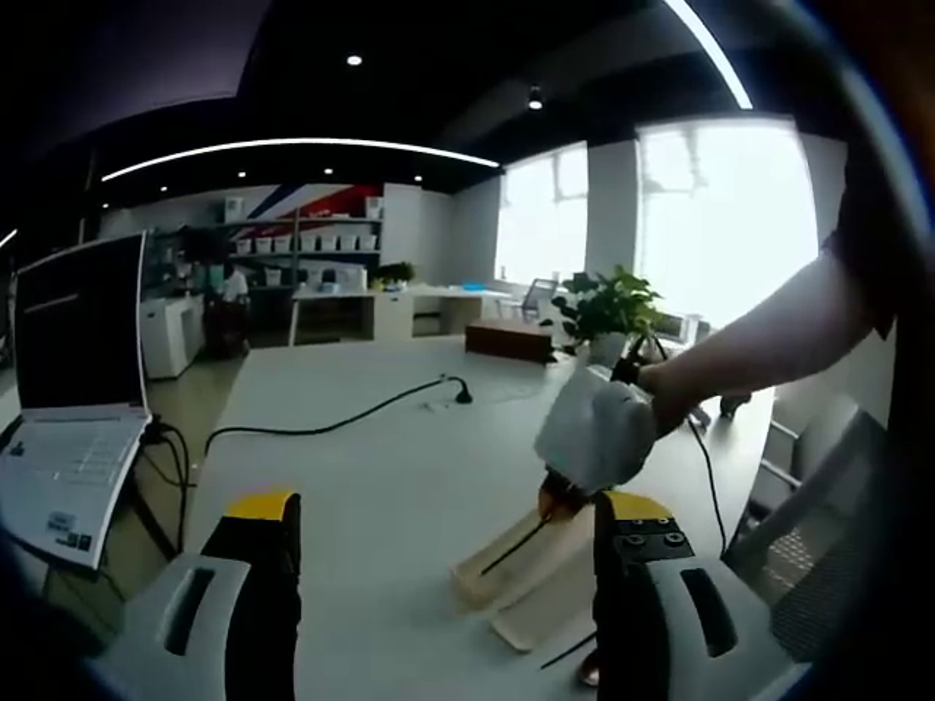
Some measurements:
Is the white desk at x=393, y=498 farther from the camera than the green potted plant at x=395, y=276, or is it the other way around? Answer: The green potted plant, I'd say.
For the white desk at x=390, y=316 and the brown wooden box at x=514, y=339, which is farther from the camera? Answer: The white desk is the farther one.
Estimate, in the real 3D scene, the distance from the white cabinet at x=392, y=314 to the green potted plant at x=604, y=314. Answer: Close to 238.0 cm.
